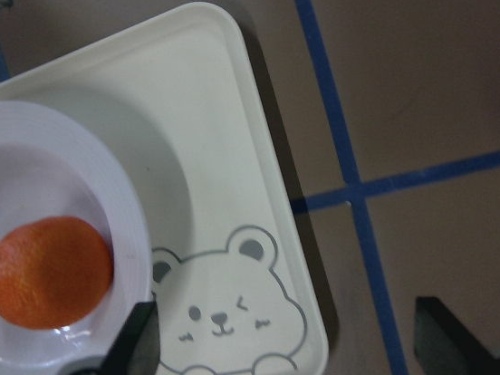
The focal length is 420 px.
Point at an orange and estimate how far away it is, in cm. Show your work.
Pixel: (46, 274)
Edges: (32, 223), (63, 325)
Size in pixels = √((63 - 32)² + (325 - 223)²) = 107 px
True size ≈ 6.5 cm
Distance = focal length × true size / size in pixels = 420 × 6.5 / 107 = 25.5 cm
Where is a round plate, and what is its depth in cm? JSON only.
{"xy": [32, 166], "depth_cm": 30.2}
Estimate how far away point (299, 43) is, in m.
0.272
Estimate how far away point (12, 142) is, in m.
0.290
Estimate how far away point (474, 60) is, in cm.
24.8
